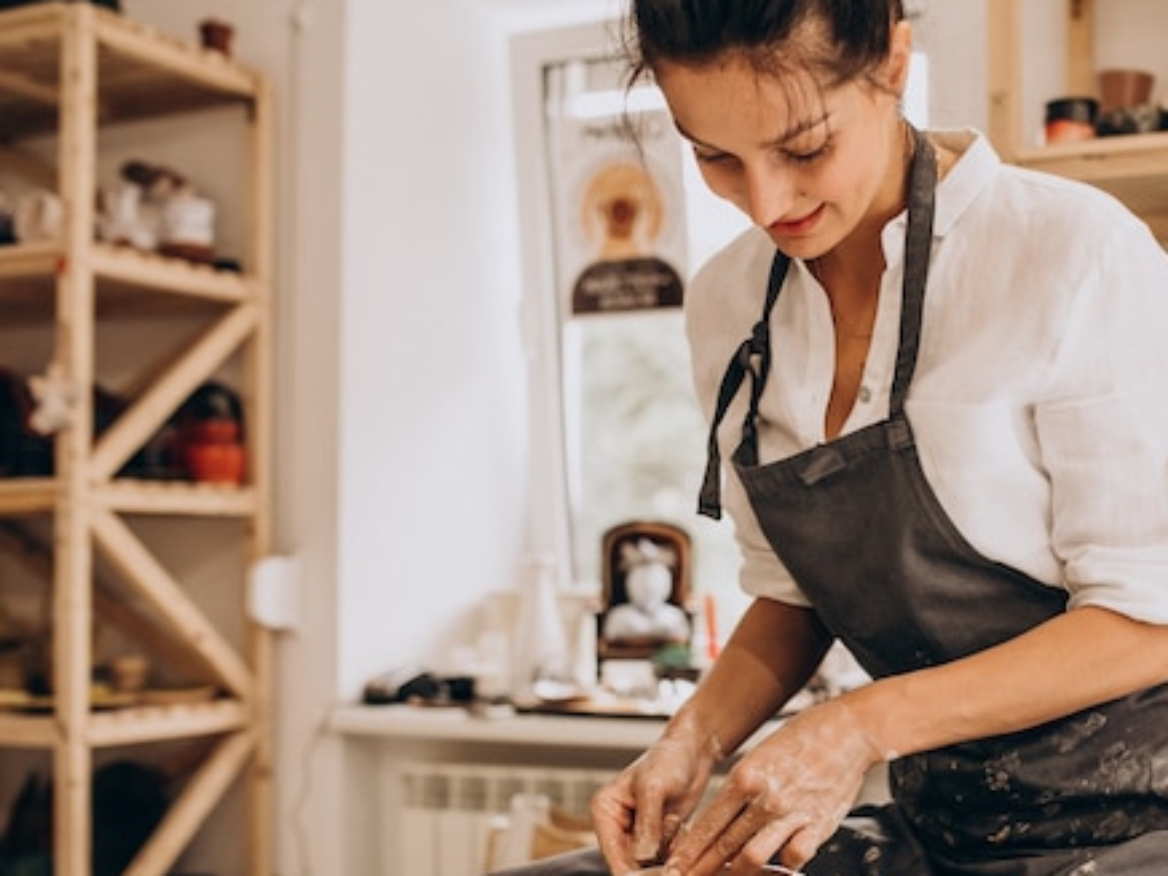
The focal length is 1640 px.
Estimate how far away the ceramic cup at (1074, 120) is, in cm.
250.4
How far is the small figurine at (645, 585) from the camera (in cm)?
330.3
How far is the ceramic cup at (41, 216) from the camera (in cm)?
305.3
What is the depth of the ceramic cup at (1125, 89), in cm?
267.0
